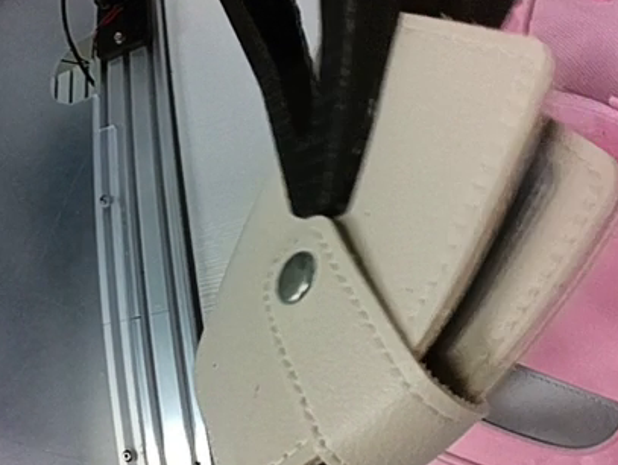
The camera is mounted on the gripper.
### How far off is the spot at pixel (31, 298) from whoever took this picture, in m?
0.477 m from the camera.

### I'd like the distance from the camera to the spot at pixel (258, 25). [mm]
114 mm or so.

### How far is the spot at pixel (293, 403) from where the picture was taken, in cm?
Looks like 8.2 cm.

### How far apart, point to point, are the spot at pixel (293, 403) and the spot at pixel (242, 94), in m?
Around 0.455 m.

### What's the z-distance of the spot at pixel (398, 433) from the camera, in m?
It's about 0.069 m away.

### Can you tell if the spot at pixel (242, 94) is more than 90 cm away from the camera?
no

